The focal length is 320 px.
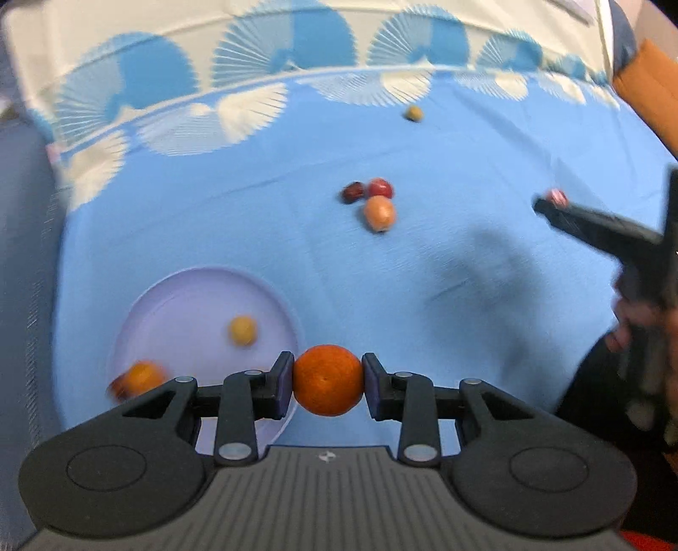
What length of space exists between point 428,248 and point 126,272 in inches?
14.09

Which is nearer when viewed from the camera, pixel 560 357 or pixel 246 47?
pixel 560 357

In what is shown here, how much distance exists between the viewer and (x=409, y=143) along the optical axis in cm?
42.5

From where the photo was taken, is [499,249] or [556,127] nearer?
[499,249]

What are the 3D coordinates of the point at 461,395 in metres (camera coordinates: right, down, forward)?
(0.042, 0.036, 0.092)

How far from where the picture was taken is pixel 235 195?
378mm

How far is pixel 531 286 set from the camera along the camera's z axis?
315mm

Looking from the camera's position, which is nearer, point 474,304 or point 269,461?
point 269,461

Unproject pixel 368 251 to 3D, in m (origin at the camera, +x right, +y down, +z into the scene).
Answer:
(0.041, -0.035, 0.338)

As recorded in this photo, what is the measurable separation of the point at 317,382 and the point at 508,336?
0.253 metres

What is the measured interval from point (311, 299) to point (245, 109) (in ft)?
1.194

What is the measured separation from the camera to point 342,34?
1.484 ft

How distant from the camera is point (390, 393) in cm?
10.1

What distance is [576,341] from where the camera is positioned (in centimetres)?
28.0

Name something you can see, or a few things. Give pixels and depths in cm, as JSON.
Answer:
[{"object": "orange fruit", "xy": [327, 379], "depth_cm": 12.3}]

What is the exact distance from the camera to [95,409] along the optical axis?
241mm

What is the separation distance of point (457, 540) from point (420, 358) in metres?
0.256

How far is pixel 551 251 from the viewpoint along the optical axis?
0.337 meters
